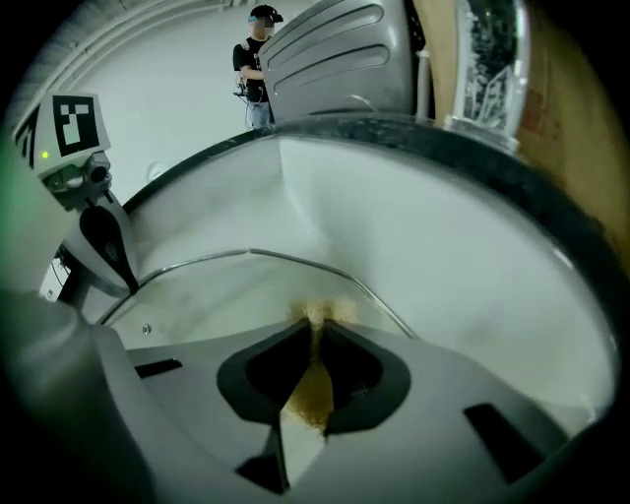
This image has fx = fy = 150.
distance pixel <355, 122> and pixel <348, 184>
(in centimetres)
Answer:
4.7 cm
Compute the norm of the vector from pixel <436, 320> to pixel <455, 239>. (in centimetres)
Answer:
6.0 cm
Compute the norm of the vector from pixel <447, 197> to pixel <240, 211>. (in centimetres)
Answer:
21.4 cm
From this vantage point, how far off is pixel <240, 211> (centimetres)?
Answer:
18.8 cm
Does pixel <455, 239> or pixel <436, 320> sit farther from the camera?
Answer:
Pixel <436, 320>
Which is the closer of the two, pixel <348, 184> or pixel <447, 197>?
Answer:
Pixel <447, 197>
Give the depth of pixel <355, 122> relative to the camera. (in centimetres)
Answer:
6.6 cm
